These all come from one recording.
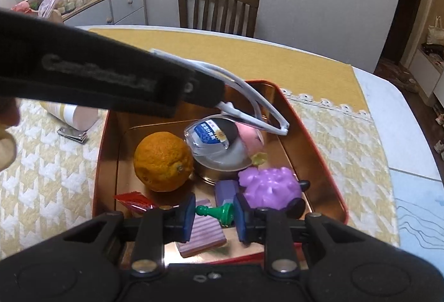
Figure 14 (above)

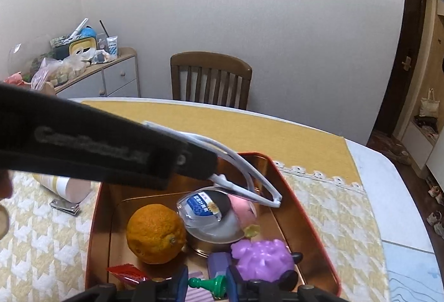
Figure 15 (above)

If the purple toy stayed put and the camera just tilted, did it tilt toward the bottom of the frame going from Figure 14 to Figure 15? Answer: no
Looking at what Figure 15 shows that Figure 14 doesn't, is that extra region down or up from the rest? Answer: up
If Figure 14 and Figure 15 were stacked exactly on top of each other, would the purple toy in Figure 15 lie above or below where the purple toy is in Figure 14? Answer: below
